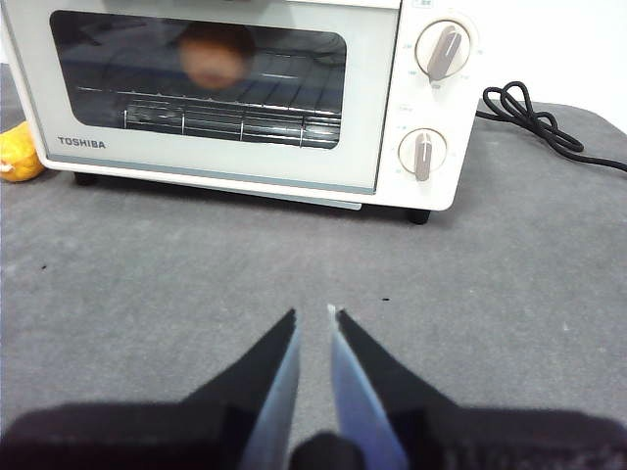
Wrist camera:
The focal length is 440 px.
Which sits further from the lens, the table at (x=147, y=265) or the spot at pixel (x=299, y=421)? table at (x=147, y=265)
